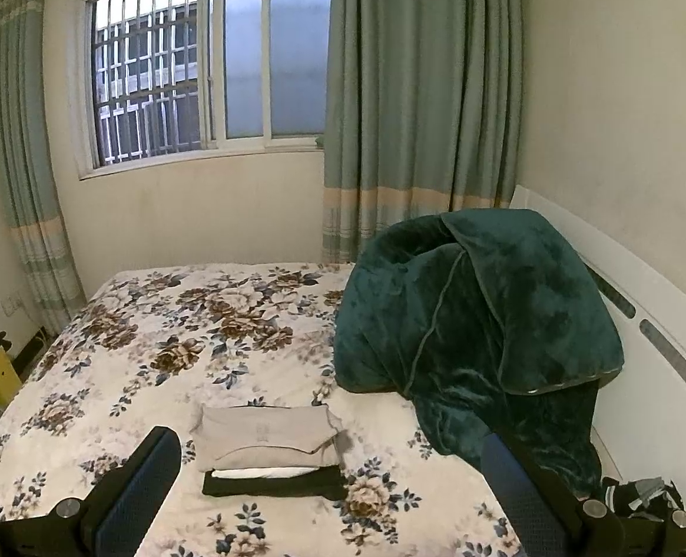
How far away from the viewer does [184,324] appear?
3.527 feet

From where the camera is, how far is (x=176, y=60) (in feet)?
4.378

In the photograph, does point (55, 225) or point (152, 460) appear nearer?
point (152, 460)

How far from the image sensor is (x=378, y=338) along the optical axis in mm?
837

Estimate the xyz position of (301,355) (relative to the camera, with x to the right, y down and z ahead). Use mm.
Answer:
(-114, 208, 963)

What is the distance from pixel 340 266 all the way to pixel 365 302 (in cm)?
50.3

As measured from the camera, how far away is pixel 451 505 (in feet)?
1.866

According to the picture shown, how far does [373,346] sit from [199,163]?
114.8cm

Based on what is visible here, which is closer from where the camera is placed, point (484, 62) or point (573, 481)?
point (573, 481)

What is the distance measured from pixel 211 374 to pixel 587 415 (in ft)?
3.319

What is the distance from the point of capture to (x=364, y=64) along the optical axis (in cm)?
121.1

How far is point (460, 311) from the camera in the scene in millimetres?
839

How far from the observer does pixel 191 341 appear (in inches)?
39.40

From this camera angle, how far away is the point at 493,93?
1229 mm

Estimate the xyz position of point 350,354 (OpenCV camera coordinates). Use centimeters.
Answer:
(1.7, 18.0, 84.0)

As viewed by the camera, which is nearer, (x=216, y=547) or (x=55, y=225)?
(x=216, y=547)

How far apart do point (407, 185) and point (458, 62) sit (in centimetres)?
57.4
